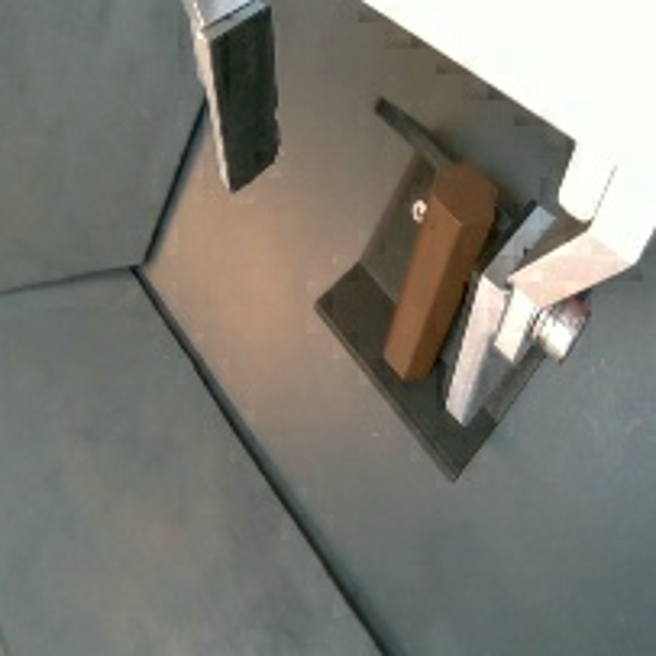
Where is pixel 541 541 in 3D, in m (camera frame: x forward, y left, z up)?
(0.297, -0.127, -0.096)

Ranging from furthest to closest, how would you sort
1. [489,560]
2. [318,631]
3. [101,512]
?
[101,512] > [318,631] > [489,560]

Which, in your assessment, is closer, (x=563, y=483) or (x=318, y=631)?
(x=563, y=483)

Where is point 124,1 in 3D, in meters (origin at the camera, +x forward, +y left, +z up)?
(0.373, 0.149, 0.179)

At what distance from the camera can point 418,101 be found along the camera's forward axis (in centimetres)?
32.3

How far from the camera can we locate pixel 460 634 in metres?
0.326

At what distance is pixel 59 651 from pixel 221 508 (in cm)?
13.1

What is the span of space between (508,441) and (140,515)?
26.9 cm

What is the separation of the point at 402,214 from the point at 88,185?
0.269 meters

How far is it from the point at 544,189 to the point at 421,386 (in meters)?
0.109

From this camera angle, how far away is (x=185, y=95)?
402 mm

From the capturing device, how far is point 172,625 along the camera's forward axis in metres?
0.349

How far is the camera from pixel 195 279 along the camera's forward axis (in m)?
0.430

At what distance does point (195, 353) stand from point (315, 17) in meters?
0.223

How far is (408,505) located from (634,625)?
5.41 inches

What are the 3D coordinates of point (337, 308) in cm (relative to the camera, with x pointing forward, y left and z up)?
(32.5, -0.6, 0.9)

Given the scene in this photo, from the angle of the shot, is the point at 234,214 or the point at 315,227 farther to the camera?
the point at 234,214

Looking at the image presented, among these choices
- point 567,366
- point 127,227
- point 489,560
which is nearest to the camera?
point 567,366

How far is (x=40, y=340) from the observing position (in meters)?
0.435

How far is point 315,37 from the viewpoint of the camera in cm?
35.8

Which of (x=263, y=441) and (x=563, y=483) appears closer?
(x=563, y=483)

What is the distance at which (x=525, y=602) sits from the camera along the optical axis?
0.996 feet

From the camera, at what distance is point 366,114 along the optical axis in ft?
1.118
